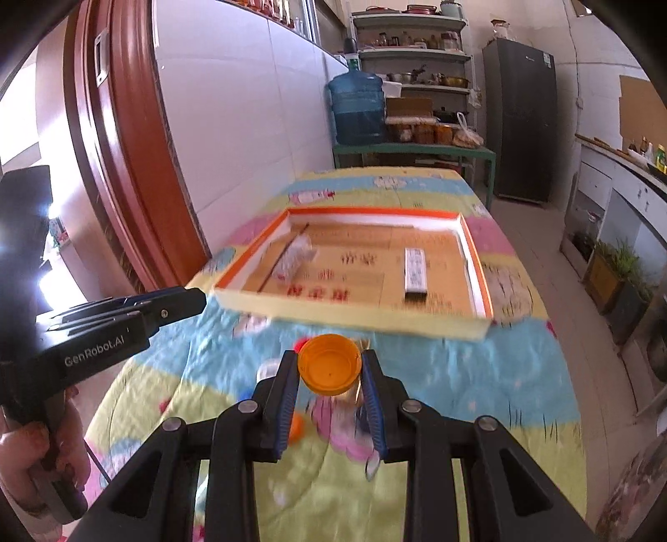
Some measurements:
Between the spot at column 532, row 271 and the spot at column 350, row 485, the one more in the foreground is the spot at column 350, row 485.
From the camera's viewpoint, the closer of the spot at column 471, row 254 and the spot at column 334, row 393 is the spot at column 334, row 393.
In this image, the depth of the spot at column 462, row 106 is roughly one hundred sixty-five centimetres.
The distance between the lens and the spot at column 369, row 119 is one hundred three centimetres.
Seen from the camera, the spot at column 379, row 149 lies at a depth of one hundred seven centimetres.
